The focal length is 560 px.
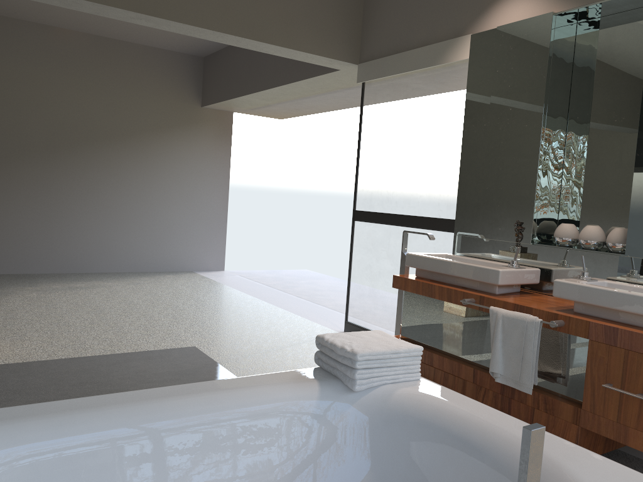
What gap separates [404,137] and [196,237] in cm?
322

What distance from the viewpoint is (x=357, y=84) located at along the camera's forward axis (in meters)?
5.52

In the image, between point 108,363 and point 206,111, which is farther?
point 206,111

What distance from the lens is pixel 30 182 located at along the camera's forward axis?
6.71m

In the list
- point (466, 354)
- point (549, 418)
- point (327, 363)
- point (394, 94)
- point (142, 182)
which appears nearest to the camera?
point (327, 363)

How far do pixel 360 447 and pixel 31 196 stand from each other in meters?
6.15

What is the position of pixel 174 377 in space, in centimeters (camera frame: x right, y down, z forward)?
(-91, 88, 344)

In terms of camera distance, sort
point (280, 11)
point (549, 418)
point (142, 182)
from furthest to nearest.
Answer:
point (142, 182) → point (280, 11) → point (549, 418)

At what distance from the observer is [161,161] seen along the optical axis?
24.8 feet

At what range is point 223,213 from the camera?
26.6 ft

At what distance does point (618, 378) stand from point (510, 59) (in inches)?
77.8

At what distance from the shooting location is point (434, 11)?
13.1 feet

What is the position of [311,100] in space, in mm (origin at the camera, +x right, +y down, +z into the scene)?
(-116, -1604, 6628)

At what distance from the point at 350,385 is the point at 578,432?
122cm

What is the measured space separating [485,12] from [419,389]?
2.65 m

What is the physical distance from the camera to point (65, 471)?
4.96ft

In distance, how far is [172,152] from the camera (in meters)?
7.62

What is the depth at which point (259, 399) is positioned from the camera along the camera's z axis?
1875mm

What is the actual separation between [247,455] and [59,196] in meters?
6.05

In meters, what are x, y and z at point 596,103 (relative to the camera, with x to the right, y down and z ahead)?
(1.57, -0.75, 3.18)

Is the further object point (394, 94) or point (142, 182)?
point (394, 94)

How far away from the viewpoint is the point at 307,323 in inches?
203
